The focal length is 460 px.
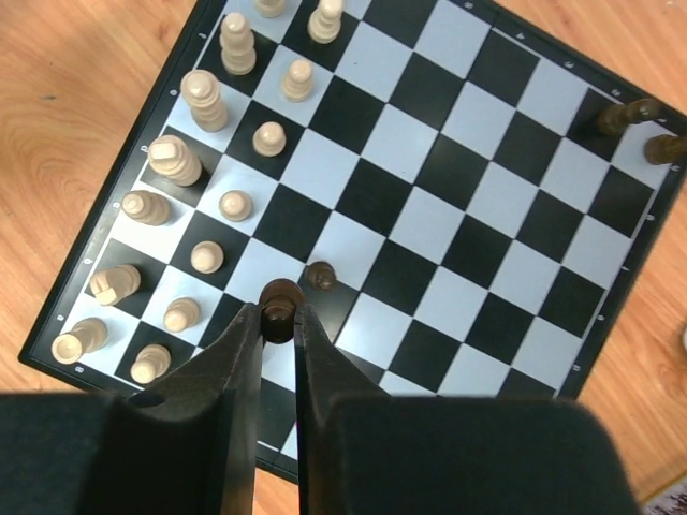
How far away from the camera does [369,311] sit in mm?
248

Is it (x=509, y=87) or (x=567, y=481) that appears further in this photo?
(x=509, y=87)

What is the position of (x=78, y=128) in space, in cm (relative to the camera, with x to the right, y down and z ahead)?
(-14.0, -6.9, 23.0)

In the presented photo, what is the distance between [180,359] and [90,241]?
0.075m

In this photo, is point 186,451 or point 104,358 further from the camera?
point 104,358

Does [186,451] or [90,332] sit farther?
[90,332]

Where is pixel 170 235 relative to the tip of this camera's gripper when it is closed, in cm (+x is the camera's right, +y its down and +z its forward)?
(-6.7, -3.0, 7.9)

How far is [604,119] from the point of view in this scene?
26.3 cm

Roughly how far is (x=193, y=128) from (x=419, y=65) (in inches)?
4.82

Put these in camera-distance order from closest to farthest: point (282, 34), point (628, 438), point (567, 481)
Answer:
point (567, 481), point (282, 34), point (628, 438)

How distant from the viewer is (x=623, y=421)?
0.986 feet

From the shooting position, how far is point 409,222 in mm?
250

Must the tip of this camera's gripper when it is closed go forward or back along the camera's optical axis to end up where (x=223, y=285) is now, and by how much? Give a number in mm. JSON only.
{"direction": "forward", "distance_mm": 85}

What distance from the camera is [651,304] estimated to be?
30.0cm

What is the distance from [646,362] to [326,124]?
24.4 cm

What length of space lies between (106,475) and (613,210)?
0.974 ft

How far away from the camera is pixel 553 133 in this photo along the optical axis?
26.3 cm

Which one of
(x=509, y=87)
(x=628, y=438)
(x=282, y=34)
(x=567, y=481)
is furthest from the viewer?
(x=628, y=438)

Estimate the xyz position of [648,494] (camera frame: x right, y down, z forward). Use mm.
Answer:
(189, 148, 306)

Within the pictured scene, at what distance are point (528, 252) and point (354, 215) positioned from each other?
0.099 metres

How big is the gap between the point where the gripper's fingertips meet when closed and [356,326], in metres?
0.104

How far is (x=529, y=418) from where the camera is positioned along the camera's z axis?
3.4 centimetres

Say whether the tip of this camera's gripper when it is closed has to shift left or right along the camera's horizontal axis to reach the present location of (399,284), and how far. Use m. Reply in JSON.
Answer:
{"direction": "right", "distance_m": 0.050}

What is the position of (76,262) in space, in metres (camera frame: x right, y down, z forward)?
(-0.134, 0.002, 0.218)

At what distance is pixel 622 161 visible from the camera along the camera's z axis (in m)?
0.272

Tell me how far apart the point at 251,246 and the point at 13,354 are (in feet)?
0.463

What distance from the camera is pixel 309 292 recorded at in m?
0.241
